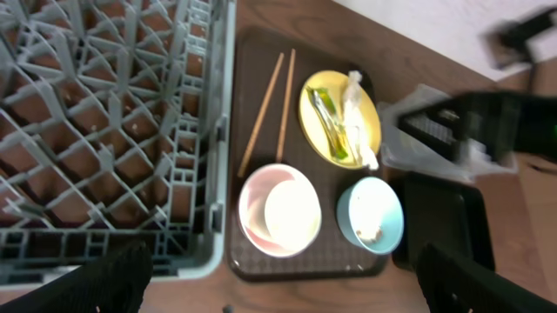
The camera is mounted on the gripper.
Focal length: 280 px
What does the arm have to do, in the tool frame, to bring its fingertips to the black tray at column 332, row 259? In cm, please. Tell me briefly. You'd move 8.1cm right, 26.8cm down and 25.7cm forward.
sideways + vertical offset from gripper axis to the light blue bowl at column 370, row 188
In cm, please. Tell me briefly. Shift 15.4cm right and 19.1cm down.
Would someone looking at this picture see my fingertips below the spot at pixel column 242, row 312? No.
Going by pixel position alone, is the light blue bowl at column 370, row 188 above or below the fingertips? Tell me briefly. The light blue bowl at column 370, row 188 appears above the fingertips in the image.
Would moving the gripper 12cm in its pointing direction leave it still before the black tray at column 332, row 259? Yes
